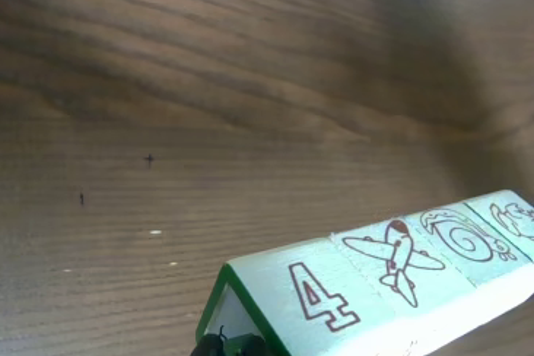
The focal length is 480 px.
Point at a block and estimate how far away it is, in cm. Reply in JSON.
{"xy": [355, 299], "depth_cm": 10.3}
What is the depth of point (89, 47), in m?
0.218
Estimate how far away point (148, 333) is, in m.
0.220
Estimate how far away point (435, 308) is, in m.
0.109
